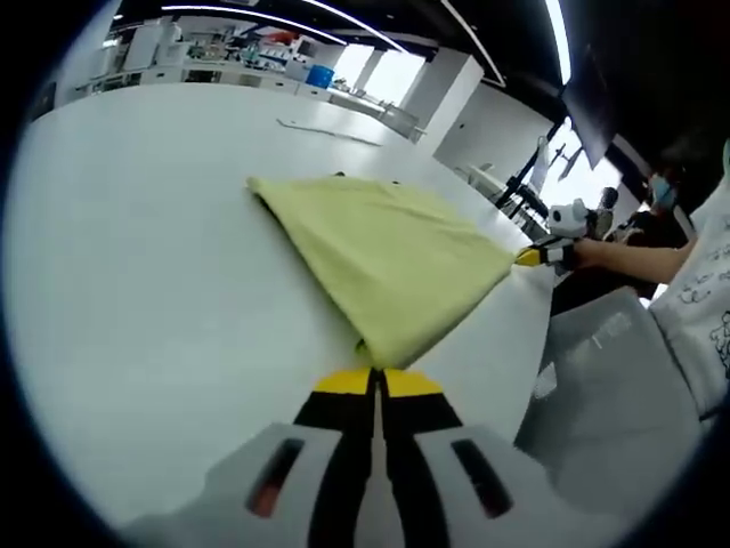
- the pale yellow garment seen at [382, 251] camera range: 21.0cm
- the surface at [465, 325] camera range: 20.5cm
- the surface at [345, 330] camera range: 14.5cm
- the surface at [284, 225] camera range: 18.0cm
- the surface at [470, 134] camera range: 437.3cm
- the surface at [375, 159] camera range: 47.3cm
